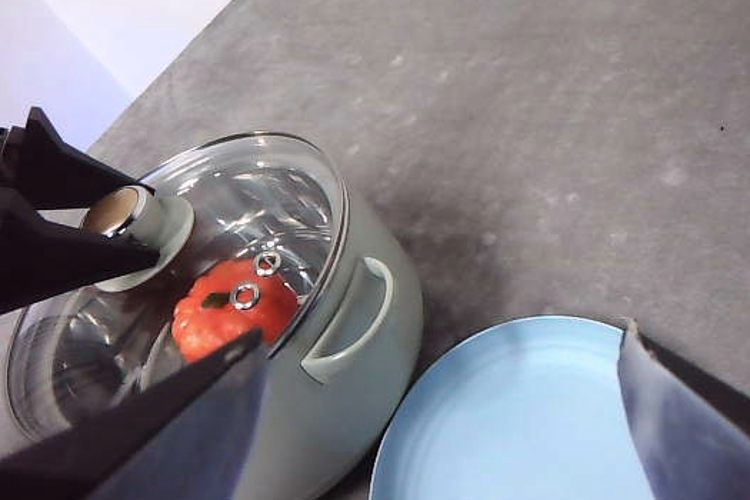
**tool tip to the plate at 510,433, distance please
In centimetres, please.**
29.1

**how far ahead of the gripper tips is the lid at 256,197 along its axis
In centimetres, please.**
34.8

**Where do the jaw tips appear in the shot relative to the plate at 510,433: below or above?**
above

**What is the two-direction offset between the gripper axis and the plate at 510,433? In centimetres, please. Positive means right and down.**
(4.2, 19.6)

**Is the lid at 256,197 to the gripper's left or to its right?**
left

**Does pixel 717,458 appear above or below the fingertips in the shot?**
below

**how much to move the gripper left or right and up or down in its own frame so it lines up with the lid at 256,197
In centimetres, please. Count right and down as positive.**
(-14.2, 8.9)

